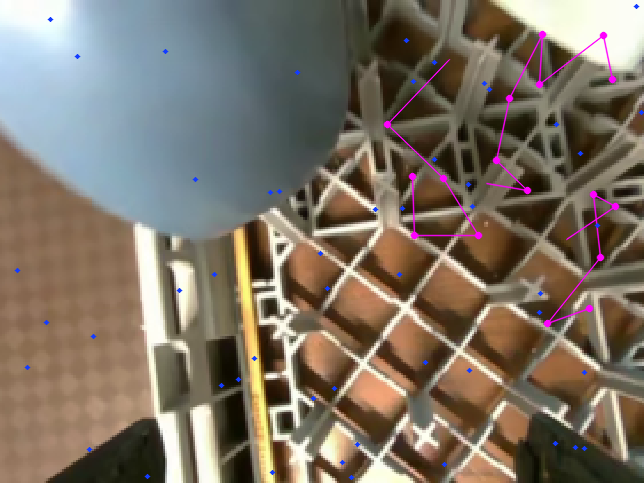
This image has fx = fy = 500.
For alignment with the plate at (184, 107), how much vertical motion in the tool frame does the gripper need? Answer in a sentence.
To line the gripper up with the plate at (184, 107) in its own frame, it must move 6 cm up.
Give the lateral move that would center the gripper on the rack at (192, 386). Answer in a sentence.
The side offset from the fingertips to the rack at (192, 386) works out to 7 cm to the left.
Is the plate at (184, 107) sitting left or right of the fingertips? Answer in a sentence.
In the photo, the plate at (184, 107) is found to the left of the gripper.
